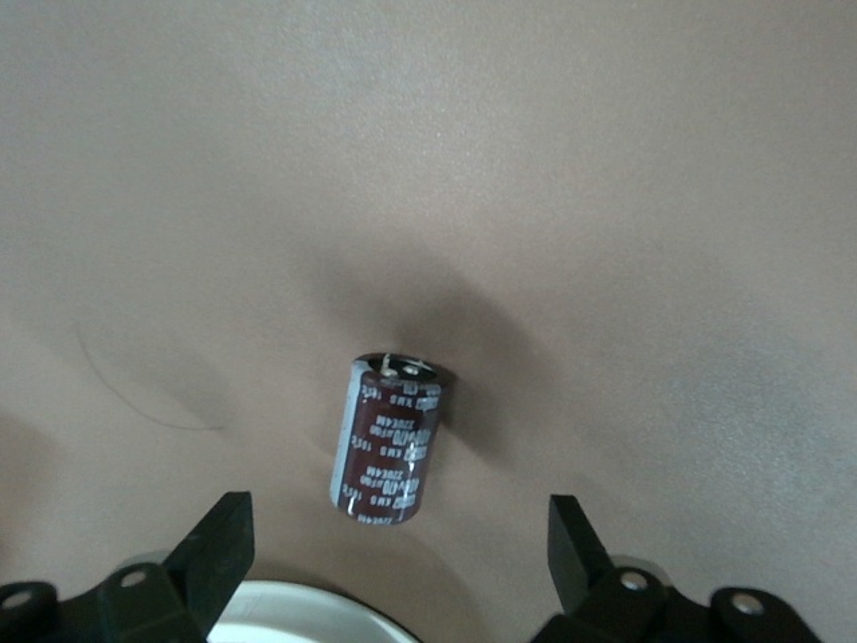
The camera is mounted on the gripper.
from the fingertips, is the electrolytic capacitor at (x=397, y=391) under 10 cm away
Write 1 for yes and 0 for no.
1
